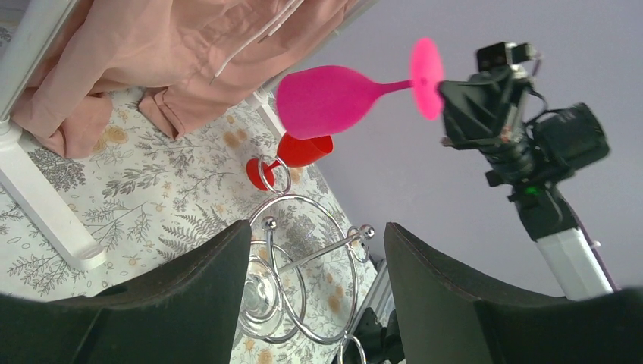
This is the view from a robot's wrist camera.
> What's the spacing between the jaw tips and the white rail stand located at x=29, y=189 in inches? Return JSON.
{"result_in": 14.7}
